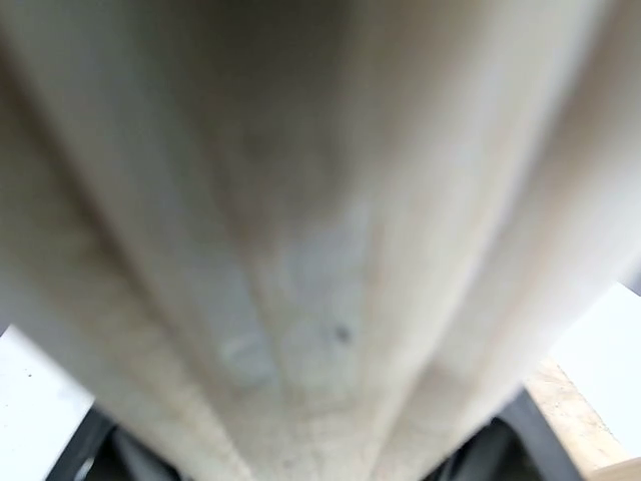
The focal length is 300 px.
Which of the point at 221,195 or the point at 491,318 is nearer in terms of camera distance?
the point at 491,318

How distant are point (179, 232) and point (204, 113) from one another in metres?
0.03

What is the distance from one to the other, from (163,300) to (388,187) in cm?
5.2

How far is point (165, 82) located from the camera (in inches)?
2.60

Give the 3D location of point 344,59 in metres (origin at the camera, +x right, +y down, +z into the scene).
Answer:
(0.005, -0.035, 0.054)

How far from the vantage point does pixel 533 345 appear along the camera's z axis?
45 millimetres

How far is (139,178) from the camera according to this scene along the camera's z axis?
70 millimetres

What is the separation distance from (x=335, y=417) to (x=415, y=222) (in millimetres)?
49

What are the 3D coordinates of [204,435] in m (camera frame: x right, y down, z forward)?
(-0.028, 0.044, 0.077)

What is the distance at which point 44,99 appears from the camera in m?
0.07

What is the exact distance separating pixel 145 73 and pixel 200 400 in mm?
71

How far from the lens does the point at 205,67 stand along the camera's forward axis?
64 mm

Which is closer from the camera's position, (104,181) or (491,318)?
(491,318)

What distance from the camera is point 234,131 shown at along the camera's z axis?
0.06m

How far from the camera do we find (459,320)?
4.2cm

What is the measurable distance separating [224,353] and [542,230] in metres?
0.06

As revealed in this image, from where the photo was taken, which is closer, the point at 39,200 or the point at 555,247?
the point at 555,247

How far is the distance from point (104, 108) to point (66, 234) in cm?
3.0

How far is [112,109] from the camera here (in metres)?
0.07

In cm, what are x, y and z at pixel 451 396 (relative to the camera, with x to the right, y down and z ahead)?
(2.7, 2.7, 6.0)

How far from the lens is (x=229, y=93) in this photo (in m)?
0.06
